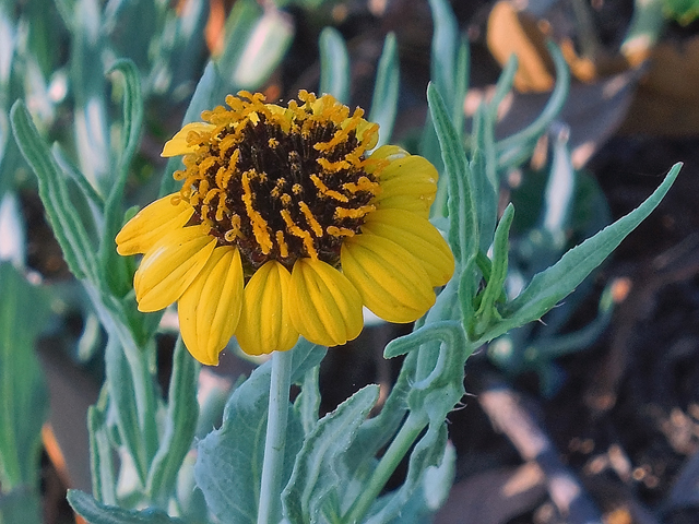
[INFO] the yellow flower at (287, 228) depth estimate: 5 inches
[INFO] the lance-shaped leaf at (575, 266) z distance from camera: 5 inches
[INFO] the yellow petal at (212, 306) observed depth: 5 inches
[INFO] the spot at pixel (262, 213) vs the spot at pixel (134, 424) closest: The spot at pixel (262, 213)
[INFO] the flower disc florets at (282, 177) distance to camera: 5 inches
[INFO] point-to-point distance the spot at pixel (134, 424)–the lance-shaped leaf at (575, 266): 3 inches
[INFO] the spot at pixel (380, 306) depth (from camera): 5 inches
